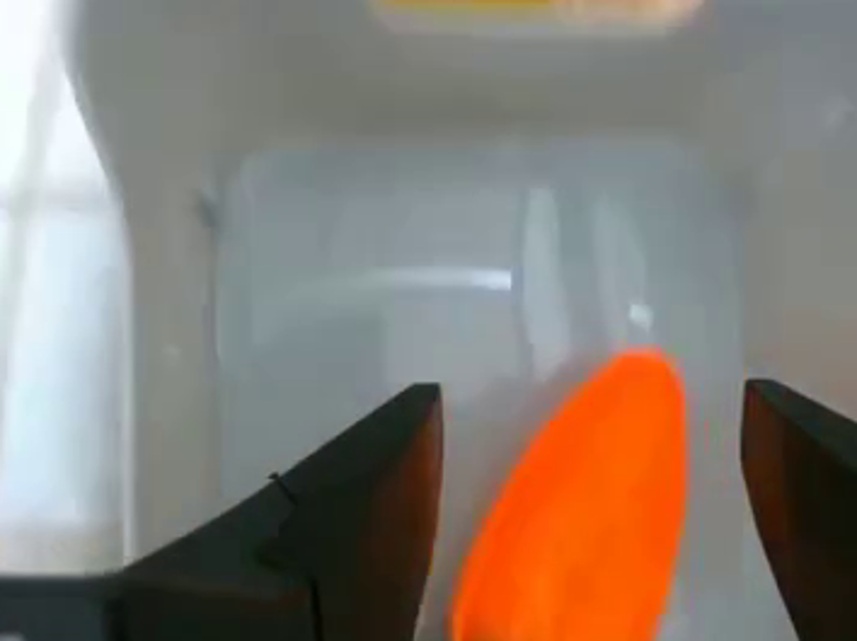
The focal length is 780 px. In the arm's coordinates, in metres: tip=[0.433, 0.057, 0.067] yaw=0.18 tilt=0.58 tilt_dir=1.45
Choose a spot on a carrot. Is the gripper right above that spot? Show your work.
Carrot: at (572, 555)
Spot straight below the gripper: (494, 417)
Offset right in the image ~ 0.010 m
Offset up in the image ~ -0.026 m
Image right, in the arm's axes = (cos(yaw), sin(yaw)) = (cos(0.18), sin(0.18)) = (0.984, 0.179)
Image up, in the arm's axes = (-sin(yaw), cos(yaw)) = (-0.179, 0.984)
Move = offset right * image right + offset up * image up = 0.010 * (0.984, 0.179) + (-0.026) * (-0.179, 0.984) = (0.014, -0.024) m
New position = tip + move = (0.433, 0.057) + (0.014, -0.024) = (0.447, 0.033) m
Distance to move = sqrt(0.014**2 + (-0.024)**2) = 0.028 m
Lined up (within 0.02 m)? 0.028 >= 0.02, so no
